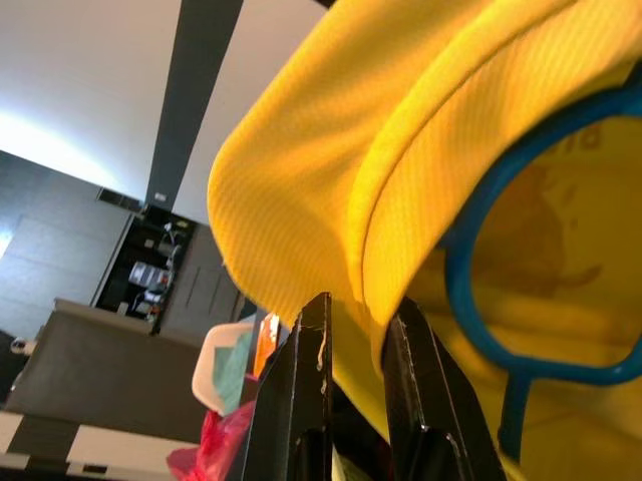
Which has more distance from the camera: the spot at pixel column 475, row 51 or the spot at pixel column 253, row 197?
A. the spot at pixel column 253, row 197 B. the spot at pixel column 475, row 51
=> A. the spot at pixel column 253, row 197
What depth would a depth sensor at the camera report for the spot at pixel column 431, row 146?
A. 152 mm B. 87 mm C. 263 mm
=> B. 87 mm
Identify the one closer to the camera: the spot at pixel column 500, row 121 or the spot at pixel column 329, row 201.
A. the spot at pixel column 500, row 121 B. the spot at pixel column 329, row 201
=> A. the spot at pixel column 500, row 121
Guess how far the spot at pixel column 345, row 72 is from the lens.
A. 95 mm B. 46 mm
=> A. 95 mm
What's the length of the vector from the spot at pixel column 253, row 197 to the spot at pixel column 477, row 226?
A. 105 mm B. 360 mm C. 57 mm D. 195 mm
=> C. 57 mm
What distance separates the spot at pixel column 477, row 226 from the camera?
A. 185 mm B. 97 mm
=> B. 97 mm
